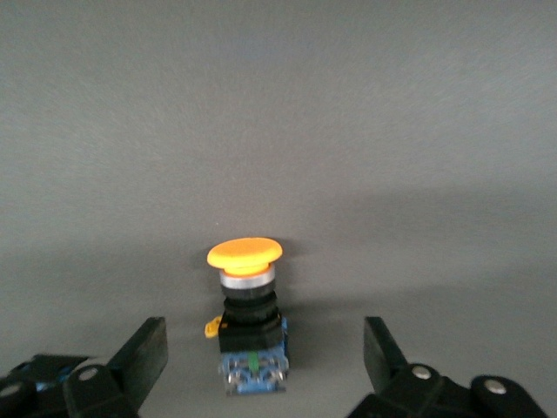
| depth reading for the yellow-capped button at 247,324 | 17.5 centimeters |
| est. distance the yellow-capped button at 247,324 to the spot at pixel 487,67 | 19.1 centimeters |
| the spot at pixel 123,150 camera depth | 18.9 centimeters |
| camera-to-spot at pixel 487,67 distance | 18.3 centimeters |
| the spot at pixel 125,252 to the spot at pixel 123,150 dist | 5.9 centimeters |
